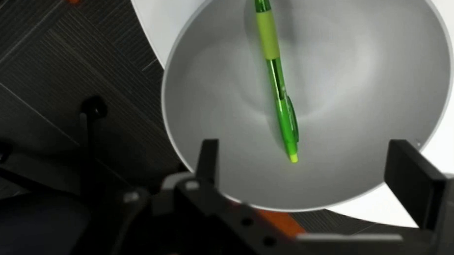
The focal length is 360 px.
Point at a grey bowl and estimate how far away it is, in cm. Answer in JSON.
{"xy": [366, 56], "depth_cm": 25.6}
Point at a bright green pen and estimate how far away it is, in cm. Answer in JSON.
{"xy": [285, 114], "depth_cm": 26.8}
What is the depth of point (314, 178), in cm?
26.3
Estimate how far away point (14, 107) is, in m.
1.140
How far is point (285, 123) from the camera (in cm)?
27.1
